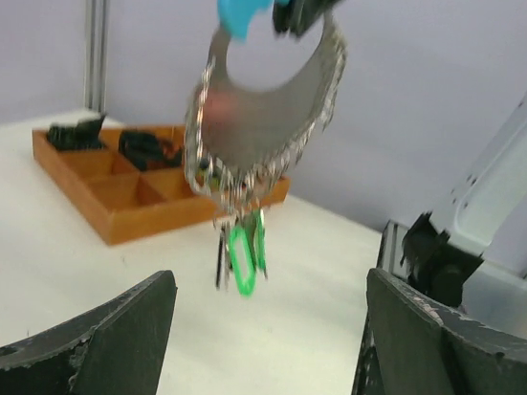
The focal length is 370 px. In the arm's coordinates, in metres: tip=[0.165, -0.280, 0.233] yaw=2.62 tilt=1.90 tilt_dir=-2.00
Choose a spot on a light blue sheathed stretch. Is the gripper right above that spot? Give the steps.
Light blue sheathed stretch: pixel (236, 13)
Going straight down, the gripper lands: below the image
Offset right in the image ≈ -0.039 m
Offset up in the image ≈ 0.088 m
Image right, in the arm's axes = (cos(yaw), sin(yaw)) = (cos(2.62), sin(2.62)) = (-0.867, 0.498)
Image up, in the arm's axes = (-sin(yaw), cos(yaw)) = (-0.498, -0.867)
Move = offset right × image right + offset up × image up = -0.039 × (-0.867, 0.498) + 0.088 × (-0.498, -0.867) = (-0.010, -0.096) m
Target = tip + move = (0.165, -0.280) + (-0.010, -0.096) = (0.155, -0.376) m
Distance to move = √((-0.010)² + (-0.096)²) = 0.097 m
Lined up (within 0.02 m)? 0.097 ≥ 0.02, so no
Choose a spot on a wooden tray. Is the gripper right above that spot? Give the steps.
Wooden tray: pixel (120, 214)
Going straight down, the gripper lands: below the image
Offset right in the image ≈ -0.149 m
Offset up in the image ≈ 0.285 m
Image right, in the arm's axes = (cos(yaw), sin(yaw)) = (cos(2.62), sin(2.62)) = (-0.867, 0.498)
Image up, in the arm's axes = (-sin(yaw), cos(yaw)) = (-0.498, -0.867)
Move = offset right × image right + offset up × image up = -0.149 × (-0.867, 0.498) + 0.285 × (-0.498, -0.867) = (-0.013, -0.321) m
Target = tip + move = (0.165, -0.280) + (-0.013, -0.321) = (0.152, -0.601) m
Distance to move = √((-0.013)² + (-0.321)²) = 0.321 m
Lined up (within 0.02 m)? 0.321 ≥ 0.02, so no
